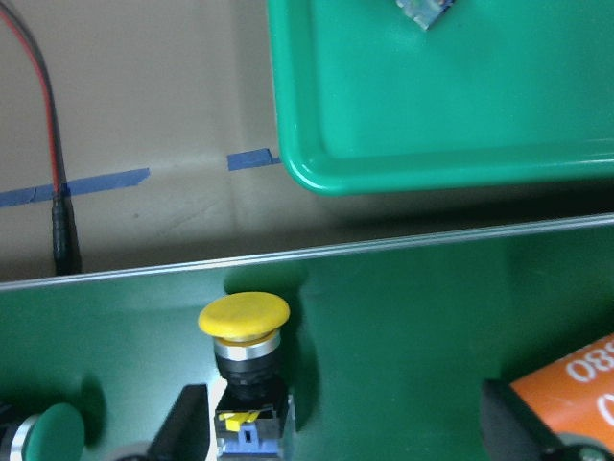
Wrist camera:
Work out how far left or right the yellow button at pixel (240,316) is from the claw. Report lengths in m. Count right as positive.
-0.04
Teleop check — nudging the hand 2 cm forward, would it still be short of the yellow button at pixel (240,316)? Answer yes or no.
yes
